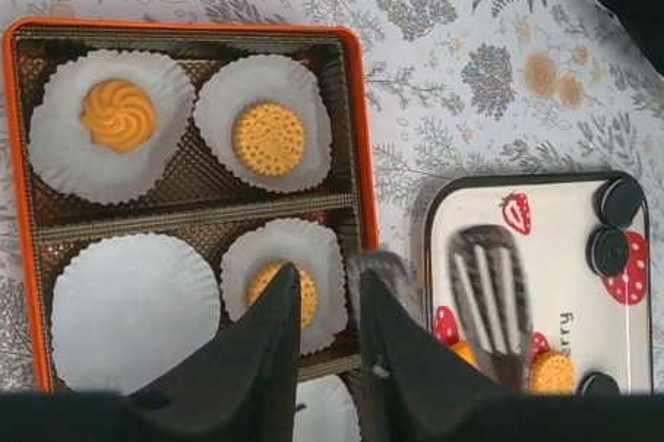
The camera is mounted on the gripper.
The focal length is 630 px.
What is the camera-relative position of the orange swirl cookie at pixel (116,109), in centimeters, with the axes x right, y down, z forward? -> (-12.8, -4.9, 35.7)
